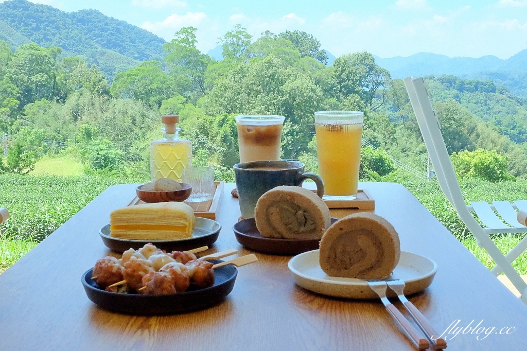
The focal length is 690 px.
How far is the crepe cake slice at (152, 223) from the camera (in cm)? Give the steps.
Endpoints: (110, 220), (195, 220)
Physical size ≈ 11.6 cm
Size in pixels = 195 - 110 = 85 px
Depth = focal length · physical size / size in pixels = 690 · 11.6 / 85 = 94.2 cm
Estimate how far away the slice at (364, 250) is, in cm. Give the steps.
Endpoints: (319, 246), (400, 246)
Physical size ≈ 8.8 cm
Size in pixels = 400 - 319 = 81 px
Depth = focal length · physical size / size in pixels = 690 · 8.8 / 81 = 75.0 cm
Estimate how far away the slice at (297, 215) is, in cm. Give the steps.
Endpoints: (254, 213), (330, 213)
Physical size ≈ 10.2 cm
Size in pixels = 330 - 254 = 76 px
Depth = focal length · physical size / size in pixels = 690 · 10.2 / 76 = 92.6 cm
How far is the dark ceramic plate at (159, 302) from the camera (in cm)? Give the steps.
Endpoints: (84, 288), (234, 285)
Physical size ≈ 15.7 cm
Size in pixels = √((234 - 84)² + (288 - 285)²) = 150 px
Depth = focal length · physical size / size in pixels = 690 · 15.7 / 150 = 72.2 cm
